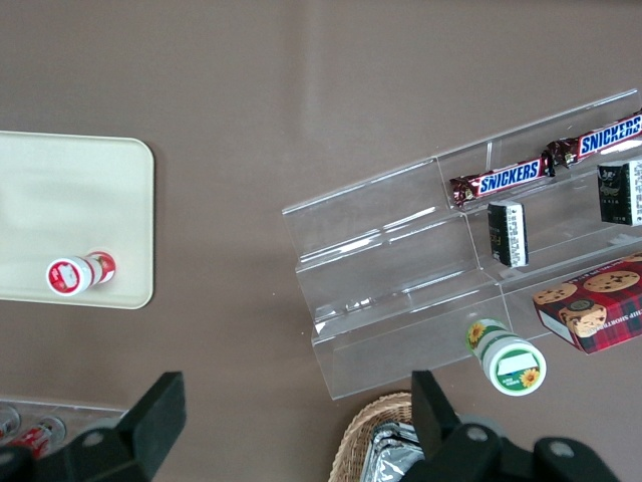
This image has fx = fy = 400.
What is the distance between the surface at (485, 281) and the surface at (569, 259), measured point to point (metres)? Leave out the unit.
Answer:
0.130
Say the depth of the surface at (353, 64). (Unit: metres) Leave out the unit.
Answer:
0.552
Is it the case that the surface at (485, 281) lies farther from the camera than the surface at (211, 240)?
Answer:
Nope
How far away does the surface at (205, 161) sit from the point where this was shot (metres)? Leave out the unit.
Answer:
0.583
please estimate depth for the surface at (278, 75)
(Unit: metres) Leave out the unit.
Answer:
0.560
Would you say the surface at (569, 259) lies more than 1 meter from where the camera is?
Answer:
Nope
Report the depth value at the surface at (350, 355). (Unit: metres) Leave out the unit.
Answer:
0.537
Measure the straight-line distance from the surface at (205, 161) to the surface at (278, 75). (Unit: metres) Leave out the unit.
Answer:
0.161
